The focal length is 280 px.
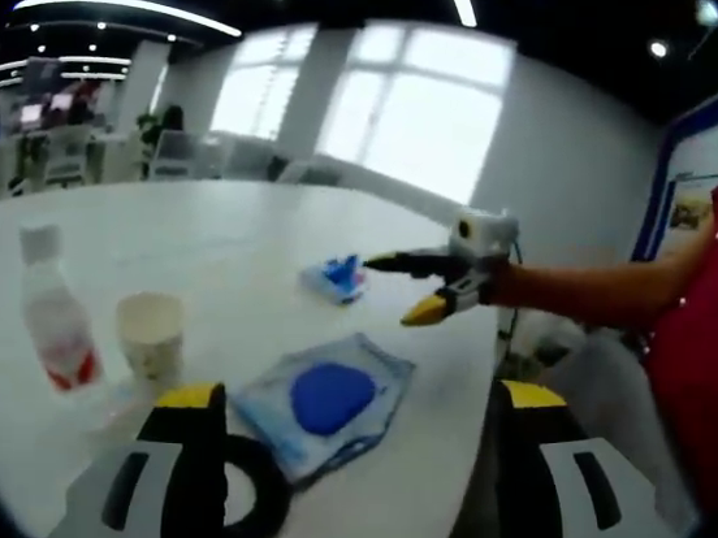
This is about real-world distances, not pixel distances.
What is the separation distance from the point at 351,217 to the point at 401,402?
2.974 ft

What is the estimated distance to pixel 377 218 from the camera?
1284mm

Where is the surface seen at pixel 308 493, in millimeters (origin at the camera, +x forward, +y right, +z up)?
(167, -41, -182)

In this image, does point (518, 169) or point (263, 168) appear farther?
point (263, 168)

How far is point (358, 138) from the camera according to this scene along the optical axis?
2.658 meters

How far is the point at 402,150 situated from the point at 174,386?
8.785ft

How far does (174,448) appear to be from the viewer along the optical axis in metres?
0.152

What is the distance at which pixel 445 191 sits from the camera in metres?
2.384

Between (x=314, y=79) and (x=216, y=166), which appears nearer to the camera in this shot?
(x=216, y=166)

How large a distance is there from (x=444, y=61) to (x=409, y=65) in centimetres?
36.7

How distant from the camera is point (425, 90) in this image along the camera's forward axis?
2.218 meters

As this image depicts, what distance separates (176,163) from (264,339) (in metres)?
2.667

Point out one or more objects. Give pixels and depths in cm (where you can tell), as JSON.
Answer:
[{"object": "black cable coil", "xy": [262, 490]}, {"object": "plastic bottle", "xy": [55, 316]}, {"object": "paper cup", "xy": [150, 335], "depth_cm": 16.7}, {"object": "small blue packet", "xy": [338, 277], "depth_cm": 51.6}, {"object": "white table", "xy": [206, 226], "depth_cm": 58.1}]

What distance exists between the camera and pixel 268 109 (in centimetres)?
306.9

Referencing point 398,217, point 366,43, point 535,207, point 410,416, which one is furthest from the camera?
point 366,43

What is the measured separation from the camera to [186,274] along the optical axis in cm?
38.6

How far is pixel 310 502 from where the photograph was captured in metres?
0.159

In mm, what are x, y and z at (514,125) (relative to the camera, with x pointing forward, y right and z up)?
(1914, 1368, 1268)
